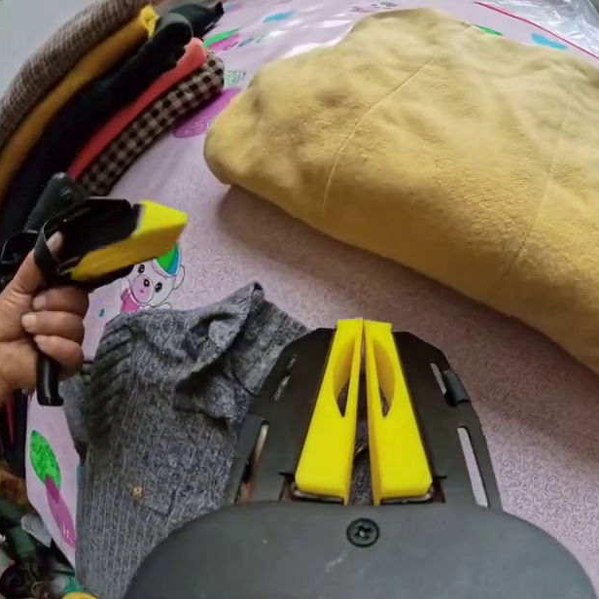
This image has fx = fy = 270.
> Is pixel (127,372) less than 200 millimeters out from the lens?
No
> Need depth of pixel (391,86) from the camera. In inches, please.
7.8 inches
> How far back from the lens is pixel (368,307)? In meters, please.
0.232 meters
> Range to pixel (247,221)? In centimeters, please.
30.9 centimeters
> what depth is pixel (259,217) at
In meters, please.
0.304 meters
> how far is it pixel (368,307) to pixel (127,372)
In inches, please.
11.4 inches
